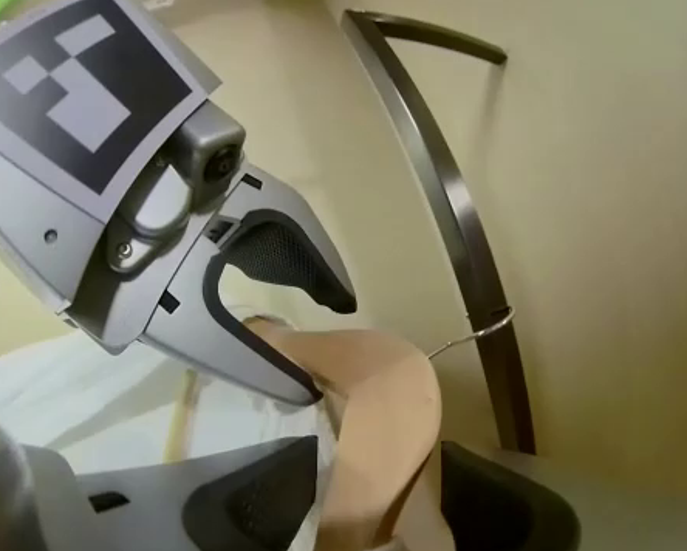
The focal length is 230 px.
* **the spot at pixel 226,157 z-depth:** 93 mm
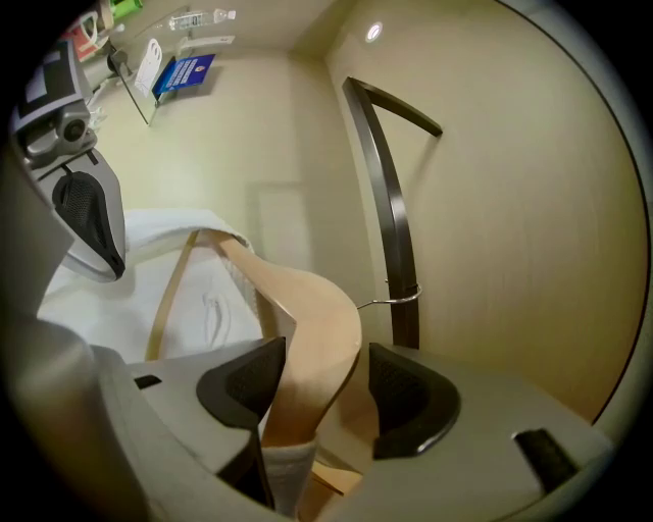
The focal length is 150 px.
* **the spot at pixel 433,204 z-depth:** 262 mm
